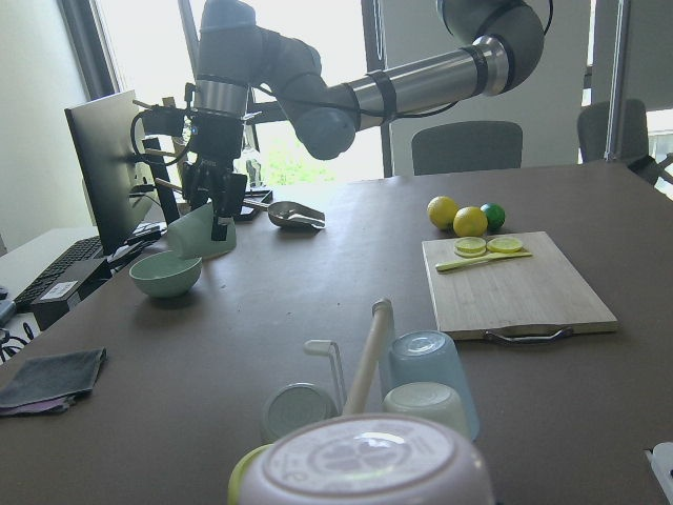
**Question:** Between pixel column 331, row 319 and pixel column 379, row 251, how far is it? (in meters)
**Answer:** That's roughly 0.261m.

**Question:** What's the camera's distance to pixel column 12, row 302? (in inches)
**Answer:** I'd say 45.2in.

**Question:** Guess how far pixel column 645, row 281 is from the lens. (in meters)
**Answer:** 0.774m.

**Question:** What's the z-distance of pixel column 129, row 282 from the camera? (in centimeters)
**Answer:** Looks like 101.6cm.

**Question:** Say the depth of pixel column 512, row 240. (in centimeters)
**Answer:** Its depth is about 91.4cm.

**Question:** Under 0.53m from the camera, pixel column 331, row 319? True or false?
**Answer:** False

